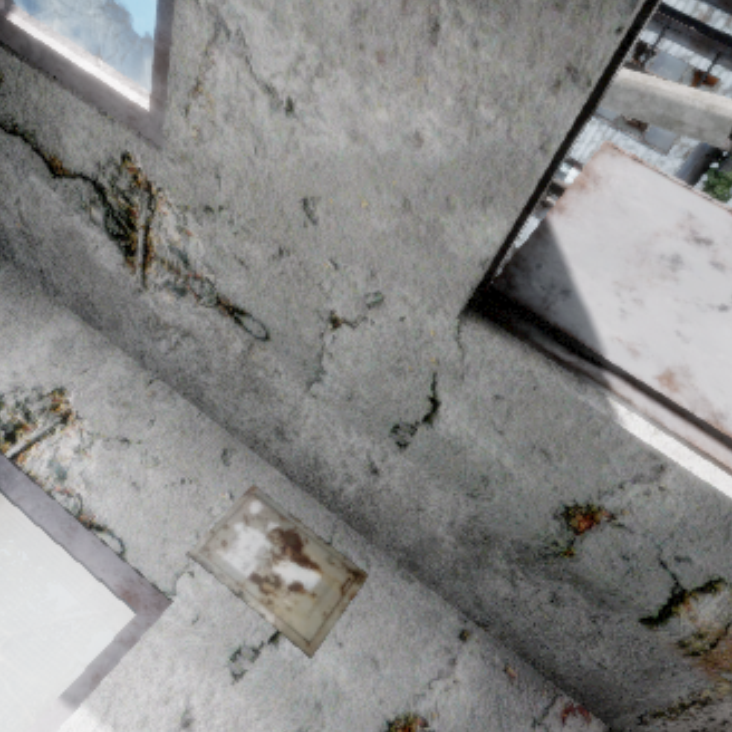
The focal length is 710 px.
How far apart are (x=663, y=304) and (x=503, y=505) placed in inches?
44.2

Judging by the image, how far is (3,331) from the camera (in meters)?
4.33

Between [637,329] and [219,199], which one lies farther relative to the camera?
[219,199]

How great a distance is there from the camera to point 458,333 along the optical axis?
296cm

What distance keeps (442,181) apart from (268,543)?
2.32m

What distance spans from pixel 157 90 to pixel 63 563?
3.91m

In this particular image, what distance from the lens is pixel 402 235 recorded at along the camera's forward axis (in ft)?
9.24

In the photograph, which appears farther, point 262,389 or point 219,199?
point 262,389

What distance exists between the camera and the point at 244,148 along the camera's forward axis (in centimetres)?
298

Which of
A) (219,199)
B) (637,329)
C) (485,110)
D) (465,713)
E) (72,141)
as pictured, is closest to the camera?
(485,110)

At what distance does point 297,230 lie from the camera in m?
3.09

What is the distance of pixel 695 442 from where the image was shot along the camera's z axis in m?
2.82

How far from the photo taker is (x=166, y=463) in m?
4.12

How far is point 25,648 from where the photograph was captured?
8162 mm

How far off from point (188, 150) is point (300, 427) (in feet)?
5.21

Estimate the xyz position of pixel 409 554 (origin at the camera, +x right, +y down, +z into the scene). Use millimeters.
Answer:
(220, 1050, 4068)

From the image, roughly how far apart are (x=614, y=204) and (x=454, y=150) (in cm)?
120

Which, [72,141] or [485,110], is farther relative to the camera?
[72,141]

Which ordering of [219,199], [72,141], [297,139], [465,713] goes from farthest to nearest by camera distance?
[465,713], [72,141], [219,199], [297,139]

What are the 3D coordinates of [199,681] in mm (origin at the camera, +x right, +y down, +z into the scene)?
(-831, 1547, 3462)

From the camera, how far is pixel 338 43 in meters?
2.48

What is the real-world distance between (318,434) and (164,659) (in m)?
1.37

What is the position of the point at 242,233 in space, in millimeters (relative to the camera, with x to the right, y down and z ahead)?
(-592, -625, 3284)
